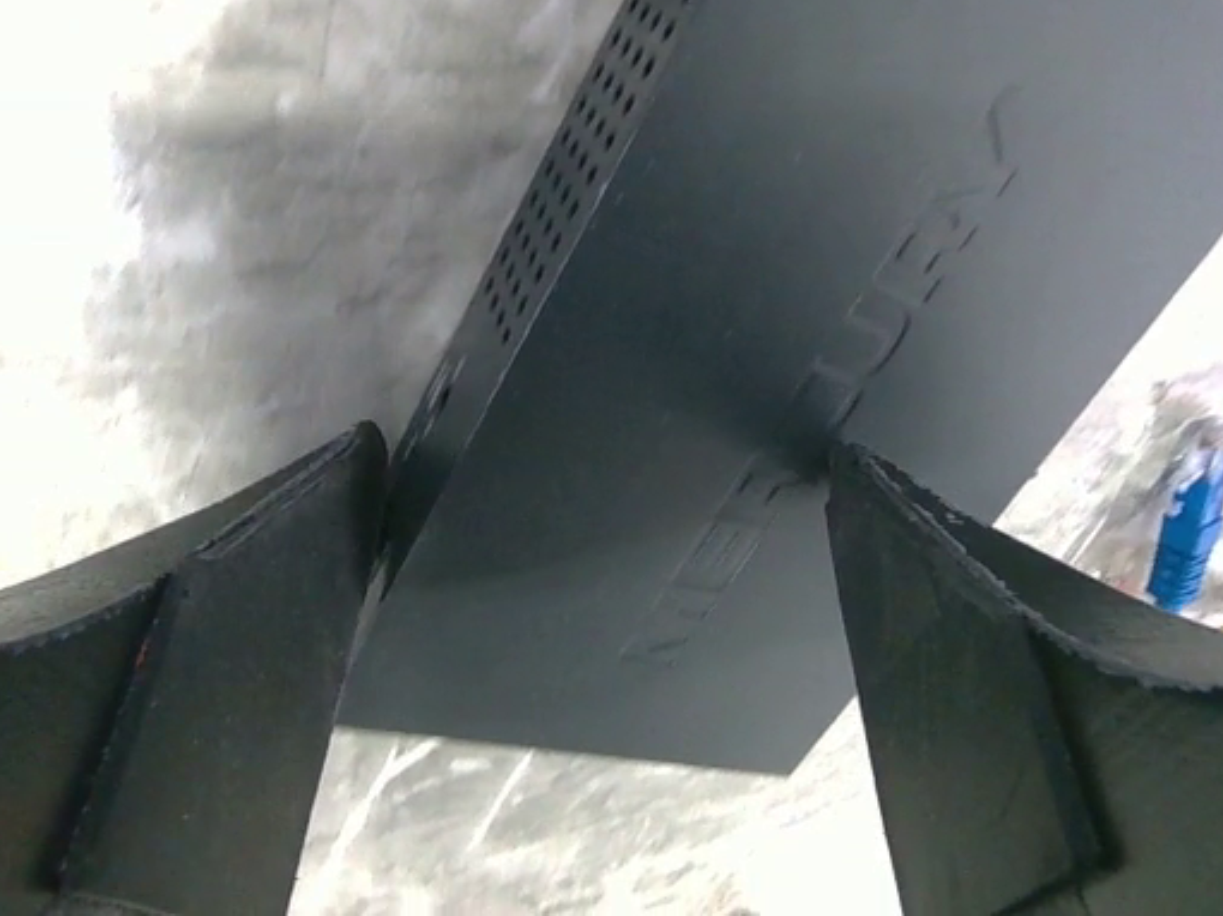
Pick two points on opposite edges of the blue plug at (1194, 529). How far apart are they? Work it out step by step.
Actual size ~ 1.3 cm
Opposite edges: (1164, 518), (1218, 538)
Apparent size = sqrt((1218 - 1164)**2 + (538 - 518)**2) = 58 px
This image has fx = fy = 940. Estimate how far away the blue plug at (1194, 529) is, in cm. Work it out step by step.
Depth = focal length * actual size / apparent size = 940 * 1.3 / 58 = 21.1 cm
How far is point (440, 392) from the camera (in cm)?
14.3
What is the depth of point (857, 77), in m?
0.117
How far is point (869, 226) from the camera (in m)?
0.129
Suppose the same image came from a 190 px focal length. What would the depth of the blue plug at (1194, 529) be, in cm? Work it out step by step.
Depth = focal length * actual size / apparent size = 190 * 1.3 / 58 = 4.3 cm
